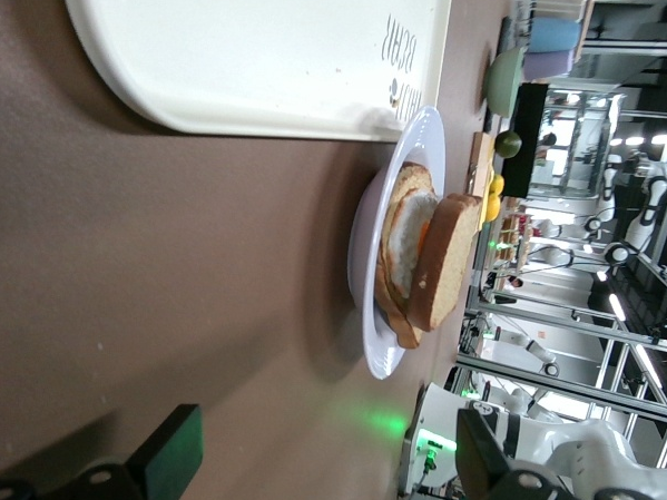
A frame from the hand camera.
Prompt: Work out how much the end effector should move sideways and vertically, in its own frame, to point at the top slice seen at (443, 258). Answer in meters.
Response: Right: 0.072 meters / up: 0.056 meters

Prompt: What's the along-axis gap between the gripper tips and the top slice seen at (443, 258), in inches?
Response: 6.0 inches

